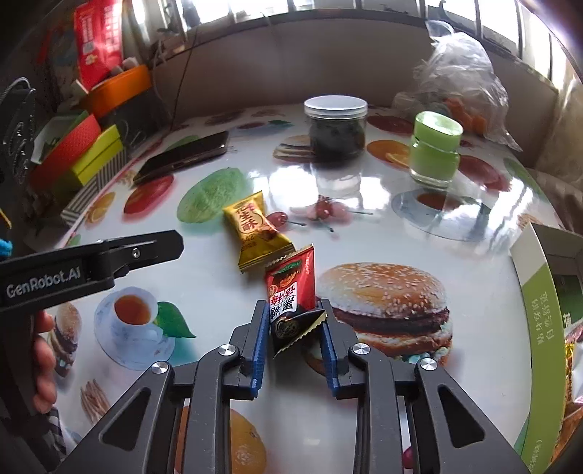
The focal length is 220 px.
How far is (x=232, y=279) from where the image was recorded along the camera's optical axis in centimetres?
15.1

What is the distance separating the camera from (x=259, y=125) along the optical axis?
1.094 ft

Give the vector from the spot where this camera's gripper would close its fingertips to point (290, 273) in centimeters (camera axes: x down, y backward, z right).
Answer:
(-2.2, 0.0, -0.1)

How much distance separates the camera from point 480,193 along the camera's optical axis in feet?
0.565

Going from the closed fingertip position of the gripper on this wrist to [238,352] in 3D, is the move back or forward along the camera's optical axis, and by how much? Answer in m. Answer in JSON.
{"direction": "back", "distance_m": 0.054}

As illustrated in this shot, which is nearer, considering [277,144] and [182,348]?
[182,348]

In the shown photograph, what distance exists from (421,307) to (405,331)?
0.77 inches

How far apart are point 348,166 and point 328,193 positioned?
0.168ft

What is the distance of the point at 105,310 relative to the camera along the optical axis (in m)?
0.146

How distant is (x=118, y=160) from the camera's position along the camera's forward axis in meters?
0.360

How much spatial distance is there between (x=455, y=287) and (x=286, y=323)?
11.5cm

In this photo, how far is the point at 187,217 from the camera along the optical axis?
0.202m

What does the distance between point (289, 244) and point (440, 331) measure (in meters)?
0.112

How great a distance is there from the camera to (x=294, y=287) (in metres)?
0.118

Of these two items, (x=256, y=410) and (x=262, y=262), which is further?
(x=262, y=262)

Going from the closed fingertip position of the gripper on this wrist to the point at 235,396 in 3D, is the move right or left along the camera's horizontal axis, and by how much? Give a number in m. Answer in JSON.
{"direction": "left", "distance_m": 0.021}

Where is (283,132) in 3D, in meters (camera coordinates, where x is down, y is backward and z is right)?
(-0.169, -0.296, -0.011)

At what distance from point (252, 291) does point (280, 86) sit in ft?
1.493

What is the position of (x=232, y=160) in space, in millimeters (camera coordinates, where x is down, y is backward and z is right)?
(-110, -261, -73)

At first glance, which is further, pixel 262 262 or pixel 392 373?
pixel 262 262

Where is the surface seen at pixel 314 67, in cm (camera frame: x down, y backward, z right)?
(-37.3, -35.2, 4.8)

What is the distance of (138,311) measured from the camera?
143mm

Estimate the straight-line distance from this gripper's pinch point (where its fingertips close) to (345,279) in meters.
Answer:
0.039

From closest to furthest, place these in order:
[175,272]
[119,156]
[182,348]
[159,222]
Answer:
[182,348] < [175,272] < [159,222] < [119,156]

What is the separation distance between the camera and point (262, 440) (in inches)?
3.31

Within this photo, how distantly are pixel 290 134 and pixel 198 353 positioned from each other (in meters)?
0.287

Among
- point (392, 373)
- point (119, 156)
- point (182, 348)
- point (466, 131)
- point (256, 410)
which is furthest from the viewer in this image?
point (119, 156)
